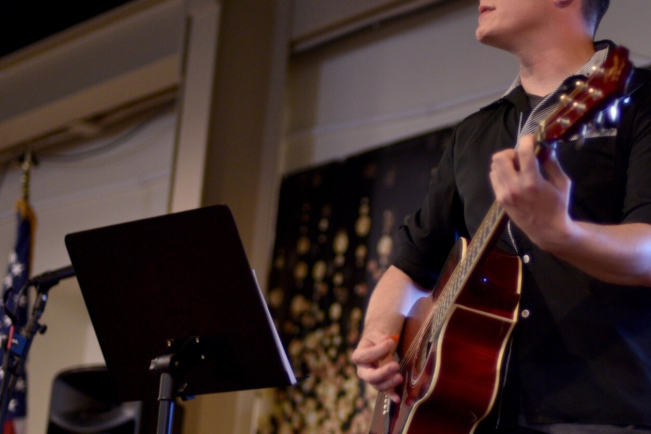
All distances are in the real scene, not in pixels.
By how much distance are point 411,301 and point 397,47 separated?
319 centimetres

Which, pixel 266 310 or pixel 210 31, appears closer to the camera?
pixel 266 310

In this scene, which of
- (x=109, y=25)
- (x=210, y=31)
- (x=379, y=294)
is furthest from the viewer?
(x=109, y=25)

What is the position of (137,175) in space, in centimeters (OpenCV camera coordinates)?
(-107, -24, 593)

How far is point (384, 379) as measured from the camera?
5.51 ft

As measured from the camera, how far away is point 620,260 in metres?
1.29

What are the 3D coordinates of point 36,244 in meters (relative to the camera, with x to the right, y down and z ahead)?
(-1.78, 0.17, 6.43)

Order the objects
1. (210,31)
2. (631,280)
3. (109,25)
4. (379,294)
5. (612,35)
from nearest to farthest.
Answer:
1. (631,280)
2. (379,294)
3. (612,35)
4. (210,31)
5. (109,25)

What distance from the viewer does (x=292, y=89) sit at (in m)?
5.31

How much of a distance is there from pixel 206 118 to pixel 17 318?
2.41 meters

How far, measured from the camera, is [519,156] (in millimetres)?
1225

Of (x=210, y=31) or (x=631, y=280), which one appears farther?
(x=210, y=31)

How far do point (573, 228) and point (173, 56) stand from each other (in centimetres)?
440

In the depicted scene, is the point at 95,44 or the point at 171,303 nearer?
the point at 171,303

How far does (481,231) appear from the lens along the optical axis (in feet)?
4.88

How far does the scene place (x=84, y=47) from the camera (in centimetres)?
630

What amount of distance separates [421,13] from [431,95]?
18.7 inches

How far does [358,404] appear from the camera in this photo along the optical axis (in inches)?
168

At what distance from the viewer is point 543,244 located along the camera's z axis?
1284mm

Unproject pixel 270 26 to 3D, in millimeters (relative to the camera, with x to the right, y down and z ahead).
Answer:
(-285, -986, 5337)

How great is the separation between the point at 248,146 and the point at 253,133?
9cm

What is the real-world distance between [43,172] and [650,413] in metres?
5.71

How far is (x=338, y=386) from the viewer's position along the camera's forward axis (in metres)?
4.38
